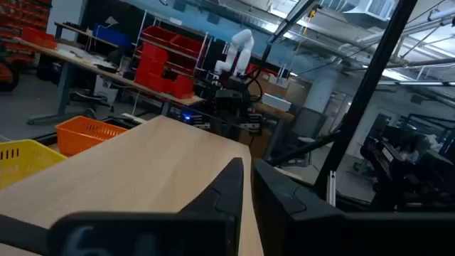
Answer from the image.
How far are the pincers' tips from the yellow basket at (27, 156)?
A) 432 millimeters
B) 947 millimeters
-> A) 432 millimeters
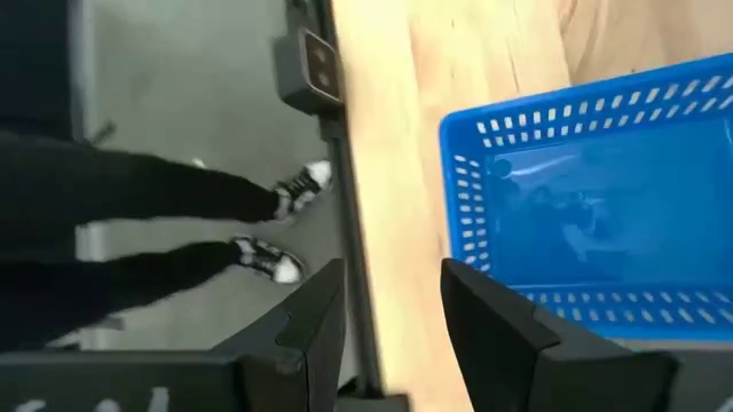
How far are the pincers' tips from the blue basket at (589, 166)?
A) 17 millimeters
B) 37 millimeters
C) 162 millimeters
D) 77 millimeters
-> C) 162 millimeters
